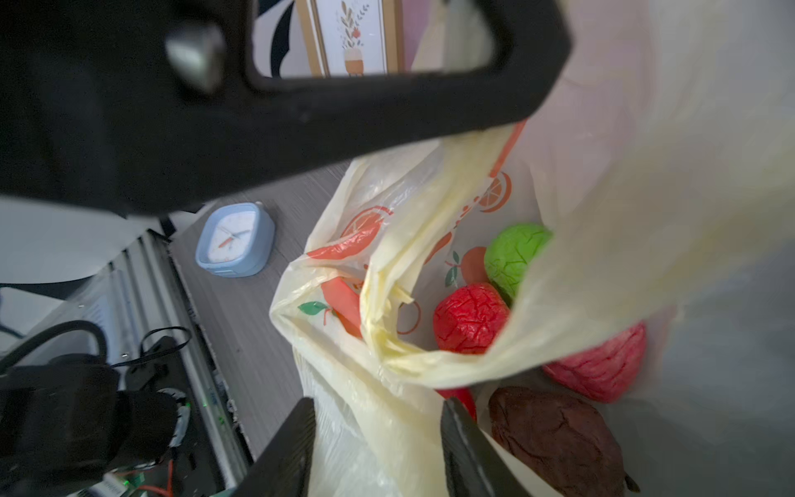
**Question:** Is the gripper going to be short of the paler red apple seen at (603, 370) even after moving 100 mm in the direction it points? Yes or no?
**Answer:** No

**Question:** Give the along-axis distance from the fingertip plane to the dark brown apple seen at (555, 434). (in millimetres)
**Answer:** 39

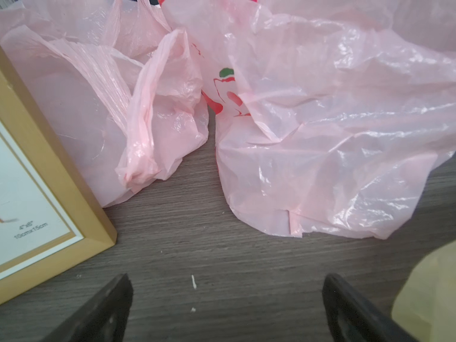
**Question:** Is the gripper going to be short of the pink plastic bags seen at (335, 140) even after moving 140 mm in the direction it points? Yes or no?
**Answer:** No

